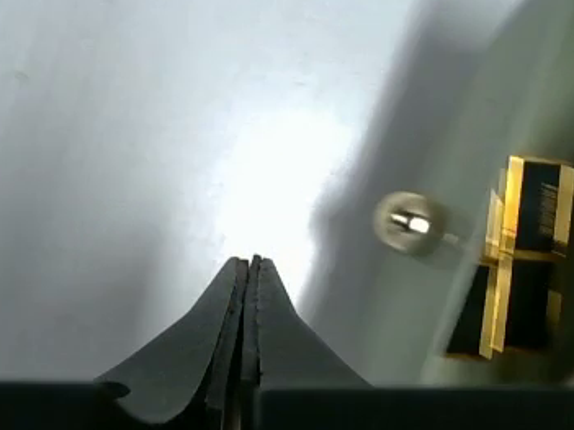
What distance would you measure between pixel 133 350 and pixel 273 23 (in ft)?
0.488

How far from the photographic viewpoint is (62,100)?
255 mm

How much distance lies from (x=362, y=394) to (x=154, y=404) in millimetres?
42

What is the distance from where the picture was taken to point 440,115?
0.286 meters

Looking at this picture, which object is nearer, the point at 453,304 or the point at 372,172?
the point at 453,304

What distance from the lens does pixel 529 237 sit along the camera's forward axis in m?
0.240

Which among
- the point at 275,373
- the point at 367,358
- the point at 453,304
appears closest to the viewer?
the point at 275,373

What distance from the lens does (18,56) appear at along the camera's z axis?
25.2 cm

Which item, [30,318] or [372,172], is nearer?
[30,318]

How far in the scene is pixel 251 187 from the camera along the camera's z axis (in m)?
0.270

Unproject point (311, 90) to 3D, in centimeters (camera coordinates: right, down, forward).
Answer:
(1.0, -5.3, 27.5)

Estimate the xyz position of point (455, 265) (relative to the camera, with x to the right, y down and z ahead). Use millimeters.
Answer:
(50, 15, 190)

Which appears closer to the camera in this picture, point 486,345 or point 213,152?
point 486,345

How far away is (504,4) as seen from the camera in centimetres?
29.3

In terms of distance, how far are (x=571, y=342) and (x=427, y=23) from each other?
0.148 meters

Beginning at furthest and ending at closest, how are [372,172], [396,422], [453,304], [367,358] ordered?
[372,172]
[367,358]
[453,304]
[396,422]

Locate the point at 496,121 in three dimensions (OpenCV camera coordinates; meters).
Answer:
(0.066, -0.029, 0.202)

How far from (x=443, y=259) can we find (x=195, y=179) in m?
0.113

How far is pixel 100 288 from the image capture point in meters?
0.257

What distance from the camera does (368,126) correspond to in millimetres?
280

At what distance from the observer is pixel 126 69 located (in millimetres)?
260

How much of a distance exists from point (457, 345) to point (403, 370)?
0.163ft

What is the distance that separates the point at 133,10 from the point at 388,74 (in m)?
0.112
